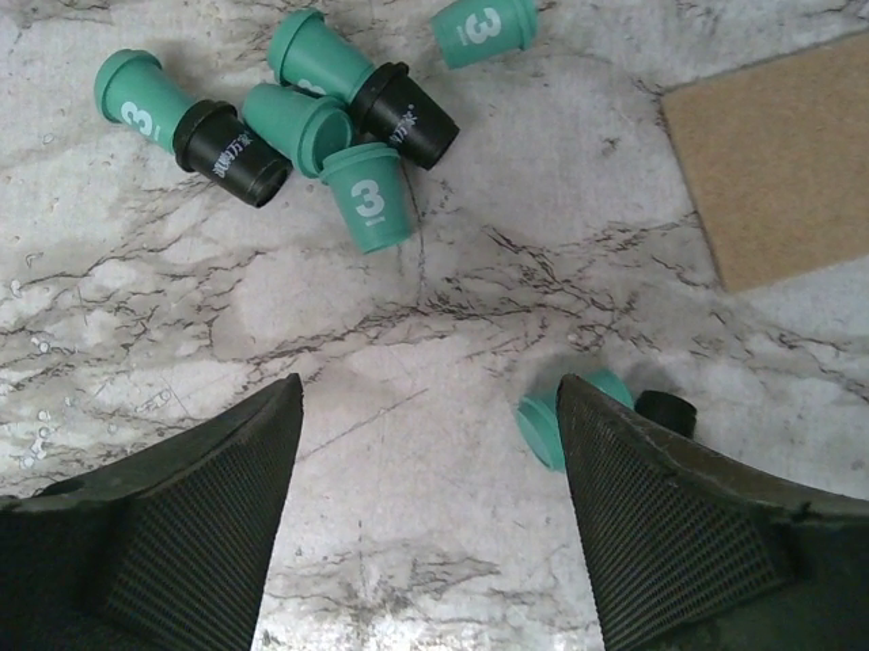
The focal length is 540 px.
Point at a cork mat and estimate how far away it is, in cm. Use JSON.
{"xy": [780, 156], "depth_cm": 24.6}
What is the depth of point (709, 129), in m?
0.25
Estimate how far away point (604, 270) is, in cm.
24.9
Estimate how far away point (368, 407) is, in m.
0.25
